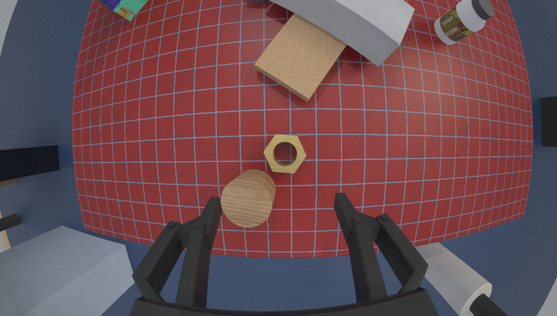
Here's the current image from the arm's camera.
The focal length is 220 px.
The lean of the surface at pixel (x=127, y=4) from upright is 0°.
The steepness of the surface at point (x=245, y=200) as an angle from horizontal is 0°.
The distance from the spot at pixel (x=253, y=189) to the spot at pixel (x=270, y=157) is 42 millimeters.
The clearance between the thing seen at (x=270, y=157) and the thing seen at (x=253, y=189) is 10 millimeters.
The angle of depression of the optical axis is 84°.
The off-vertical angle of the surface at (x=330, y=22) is 17°.
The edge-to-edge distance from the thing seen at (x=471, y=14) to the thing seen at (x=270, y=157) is 253 millimeters.
